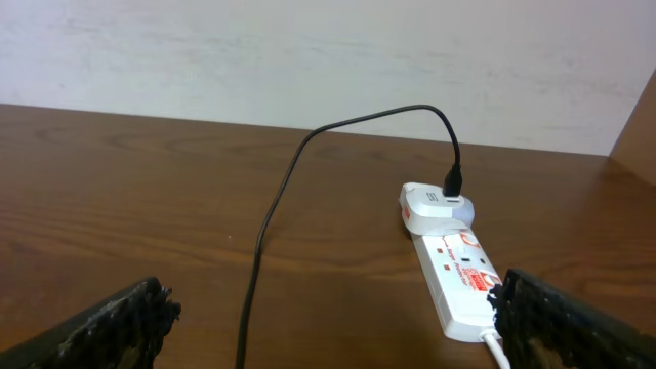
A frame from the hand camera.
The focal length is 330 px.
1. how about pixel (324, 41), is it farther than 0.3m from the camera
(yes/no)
Yes.
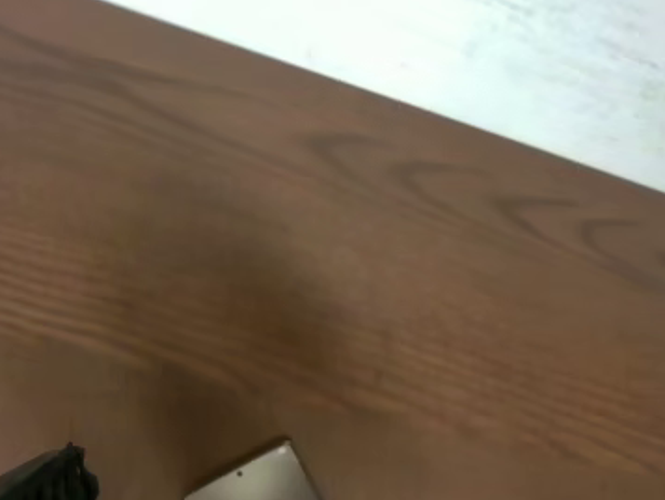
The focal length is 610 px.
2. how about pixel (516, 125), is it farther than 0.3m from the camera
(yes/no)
Yes.
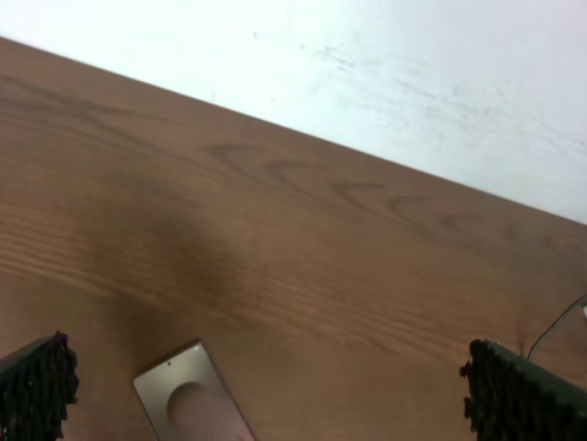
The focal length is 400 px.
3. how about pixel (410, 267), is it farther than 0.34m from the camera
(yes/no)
Yes.
